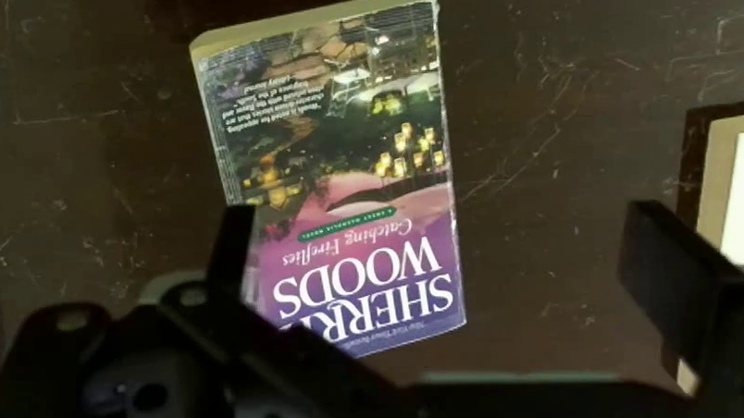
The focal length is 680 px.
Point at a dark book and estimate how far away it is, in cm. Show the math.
Position in the image: (341, 164)
Edges: (233, 204), (449, 158)
Size in the image = sqrt((449 - 233)**2 + (204 - 158)**2) = 221 px
Actual size ~ 10.0 cm
Distance from the camera = focal length * actual size / size in the image = 680 * 10.0 / 221 = 30.8 cm
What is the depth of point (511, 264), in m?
0.37
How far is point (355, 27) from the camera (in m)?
0.28
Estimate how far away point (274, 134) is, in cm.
28.1
